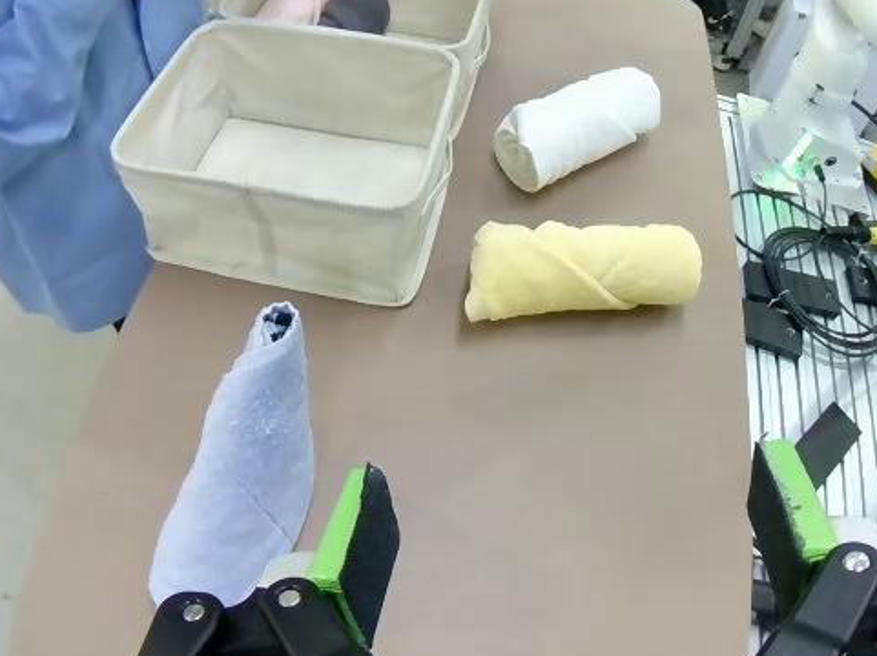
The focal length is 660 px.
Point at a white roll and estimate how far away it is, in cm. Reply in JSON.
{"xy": [562, 132], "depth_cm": 68.1}
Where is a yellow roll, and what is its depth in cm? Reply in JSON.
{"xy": [553, 268], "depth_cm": 57.3}
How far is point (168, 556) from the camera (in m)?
0.397
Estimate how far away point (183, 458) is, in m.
0.488
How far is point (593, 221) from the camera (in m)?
0.708
